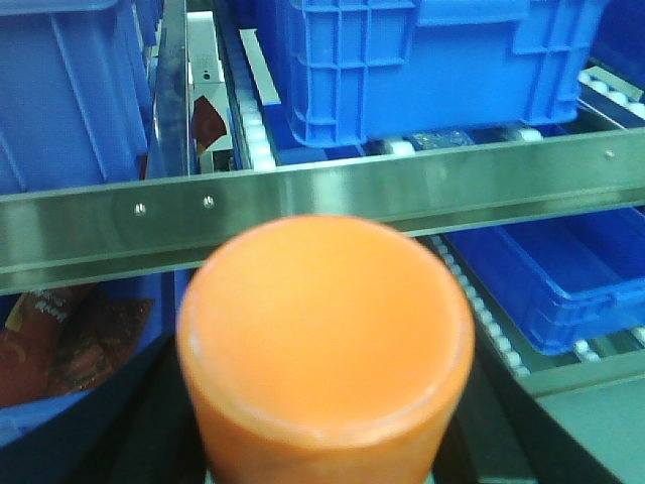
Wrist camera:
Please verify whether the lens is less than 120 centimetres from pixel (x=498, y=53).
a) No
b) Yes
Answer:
b) Yes
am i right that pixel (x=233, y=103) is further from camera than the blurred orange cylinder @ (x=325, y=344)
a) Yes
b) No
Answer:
a) Yes
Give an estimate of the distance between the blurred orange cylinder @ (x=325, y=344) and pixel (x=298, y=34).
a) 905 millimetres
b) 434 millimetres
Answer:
b) 434 millimetres
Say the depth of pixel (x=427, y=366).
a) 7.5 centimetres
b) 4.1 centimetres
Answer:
a) 7.5 centimetres
